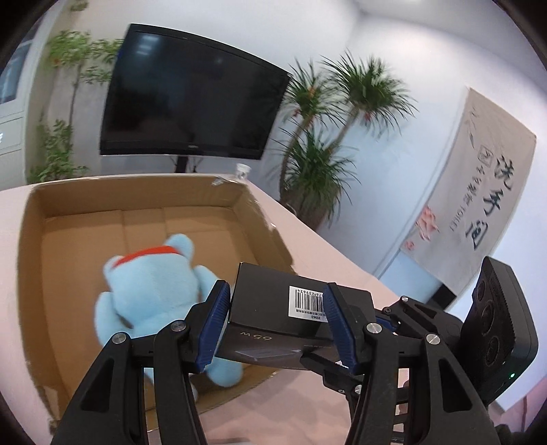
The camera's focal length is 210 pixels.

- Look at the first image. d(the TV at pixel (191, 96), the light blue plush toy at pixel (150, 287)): 0.974 meters
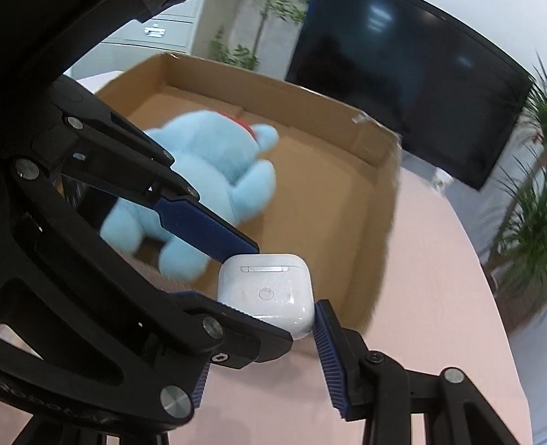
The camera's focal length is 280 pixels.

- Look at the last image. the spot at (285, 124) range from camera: 0.425 meters
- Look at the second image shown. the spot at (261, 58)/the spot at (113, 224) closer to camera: The spot at (113, 224)
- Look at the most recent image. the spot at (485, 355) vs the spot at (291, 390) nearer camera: The spot at (291, 390)
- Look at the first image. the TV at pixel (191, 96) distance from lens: 0.814 meters
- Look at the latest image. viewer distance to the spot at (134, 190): 0.119 meters
